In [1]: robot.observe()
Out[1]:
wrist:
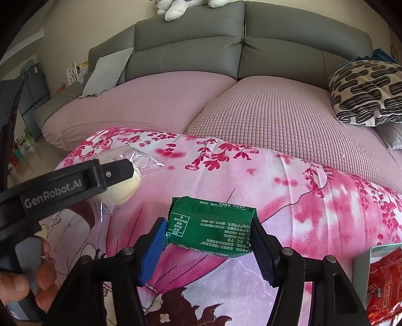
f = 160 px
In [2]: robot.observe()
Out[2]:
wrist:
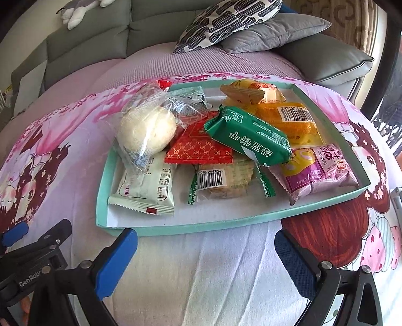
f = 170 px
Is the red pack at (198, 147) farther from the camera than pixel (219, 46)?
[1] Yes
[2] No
2
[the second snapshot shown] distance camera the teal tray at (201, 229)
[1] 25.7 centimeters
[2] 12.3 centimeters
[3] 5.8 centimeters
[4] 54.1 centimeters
2
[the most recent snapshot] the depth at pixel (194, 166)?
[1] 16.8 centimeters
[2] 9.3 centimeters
1
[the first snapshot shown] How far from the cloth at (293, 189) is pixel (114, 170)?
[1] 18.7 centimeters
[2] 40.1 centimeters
1
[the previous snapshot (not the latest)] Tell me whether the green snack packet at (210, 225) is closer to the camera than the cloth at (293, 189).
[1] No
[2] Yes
2
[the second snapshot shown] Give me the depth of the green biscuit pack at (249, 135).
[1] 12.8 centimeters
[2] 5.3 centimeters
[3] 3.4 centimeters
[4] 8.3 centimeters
1
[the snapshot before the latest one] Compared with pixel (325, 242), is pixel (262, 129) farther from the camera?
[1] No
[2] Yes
2
